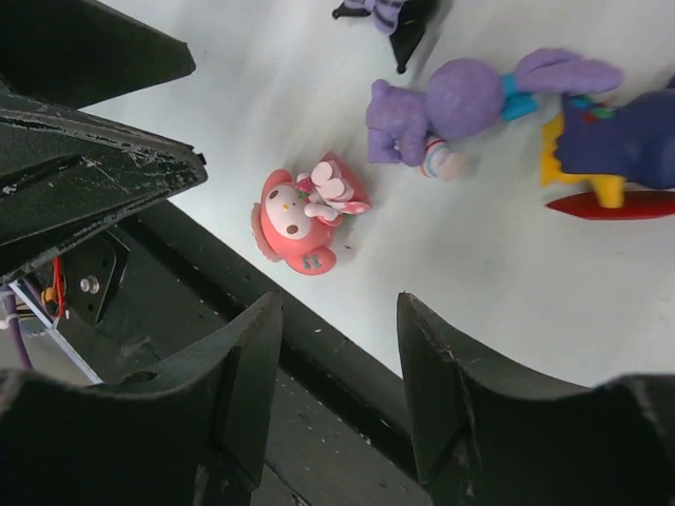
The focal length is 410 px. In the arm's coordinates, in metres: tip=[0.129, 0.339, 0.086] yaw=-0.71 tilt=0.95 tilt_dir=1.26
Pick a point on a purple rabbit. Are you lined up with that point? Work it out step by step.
Purple rabbit: at (467, 97)
Spot straight below the gripper: (405, 283)
Gap right in the picture ≈ 0.039 m
Gap up in the picture ≈ 0.076 m
Picture right, in the arm's axes = (cos(yaw), sin(yaw)) = (cos(-0.71), sin(-0.71)) = (0.758, -0.652)
Picture up, in the arm's axes = (-sin(yaw), cos(yaw)) = (0.652, 0.758)
Move = gap right × picture right + gap up × picture up = 0.039 × (0.758, -0.652) + 0.076 × (0.652, 0.758) = (0.079, 0.032) m
New position = tip + move = (0.129, 0.339) + (0.079, 0.032) = (0.208, 0.371) m
Length of the move = √(0.079² + 0.032²) = 0.085 m
Lined up (within 0.02 m)? 0.085 ≥ 0.02, so no
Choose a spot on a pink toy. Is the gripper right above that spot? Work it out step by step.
Pink toy: at (296, 216)
Spot straight below the gripper: (405, 283)
Gap right in the picture ≈ -0.039 m
Gap up in the picture ≈ 0.034 m
Picture right, in the arm's axes = (cos(yaw), sin(yaw)) = (cos(-0.71), sin(-0.71)) = (0.758, -0.652)
Picture up, in the arm's axes = (-sin(yaw), cos(yaw)) = (0.652, 0.758)
Move = gap right × picture right + gap up × picture up = -0.039 × (0.758, -0.652) + 0.034 × (0.652, 0.758) = (-0.007, 0.051) m
New position = tip + move = (0.129, 0.339) + (-0.007, 0.051) = (0.122, 0.390) m
Length of the move = √((-0.007)² + 0.051²) = 0.051 m
Lined up (within 0.02 m)? 0.051 ≥ 0.02, so no
